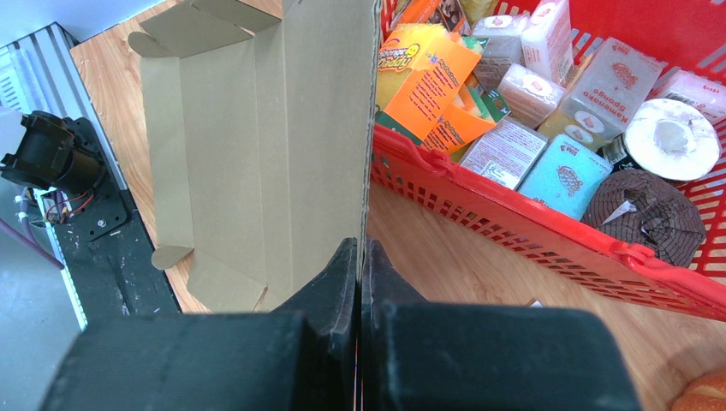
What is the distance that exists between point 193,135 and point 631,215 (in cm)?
49.3

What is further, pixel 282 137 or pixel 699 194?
pixel 699 194

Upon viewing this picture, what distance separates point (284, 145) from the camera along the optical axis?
0.311 m

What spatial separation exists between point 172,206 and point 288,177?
0.270 metres

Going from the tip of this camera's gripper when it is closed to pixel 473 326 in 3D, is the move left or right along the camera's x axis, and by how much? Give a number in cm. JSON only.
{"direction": "right", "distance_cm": 1.6}

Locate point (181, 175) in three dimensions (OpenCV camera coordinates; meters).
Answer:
(-0.236, -0.037, 0.485)

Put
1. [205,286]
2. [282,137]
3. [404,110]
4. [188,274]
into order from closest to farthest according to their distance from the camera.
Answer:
1. [282,137]
2. [404,110]
3. [205,286]
4. [188,274]

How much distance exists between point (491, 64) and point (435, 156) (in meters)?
0.228

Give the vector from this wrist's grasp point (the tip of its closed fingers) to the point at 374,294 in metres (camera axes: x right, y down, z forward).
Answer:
(0.010, 0.004, -0.061)

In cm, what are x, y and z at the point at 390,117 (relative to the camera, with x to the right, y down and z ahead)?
(3.0, -8.3, 35.3)

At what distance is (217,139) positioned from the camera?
1.351 feet

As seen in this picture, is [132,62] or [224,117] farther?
[132,62]

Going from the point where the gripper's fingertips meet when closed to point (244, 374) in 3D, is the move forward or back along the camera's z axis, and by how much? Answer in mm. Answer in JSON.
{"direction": "back", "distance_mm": 119}

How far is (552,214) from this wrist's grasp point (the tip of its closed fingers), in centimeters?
19.3

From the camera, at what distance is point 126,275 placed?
1.690 ft

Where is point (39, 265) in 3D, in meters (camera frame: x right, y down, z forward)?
(-0.461, 0.090, 0.525)

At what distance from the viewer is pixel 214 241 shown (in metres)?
0.460

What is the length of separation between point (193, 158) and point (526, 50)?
42.5cm

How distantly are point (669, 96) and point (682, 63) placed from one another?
4.0cm

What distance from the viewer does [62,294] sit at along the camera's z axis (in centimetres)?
51.2

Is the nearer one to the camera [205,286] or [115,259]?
[205,286]

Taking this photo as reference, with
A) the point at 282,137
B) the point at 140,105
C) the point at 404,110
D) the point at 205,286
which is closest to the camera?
the point at 282,137

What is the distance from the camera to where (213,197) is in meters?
0.442

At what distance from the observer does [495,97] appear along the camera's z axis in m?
0.437

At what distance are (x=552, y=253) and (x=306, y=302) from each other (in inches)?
14.73

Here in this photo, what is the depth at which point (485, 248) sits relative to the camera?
498 mm

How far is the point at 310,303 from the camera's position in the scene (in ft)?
0.271
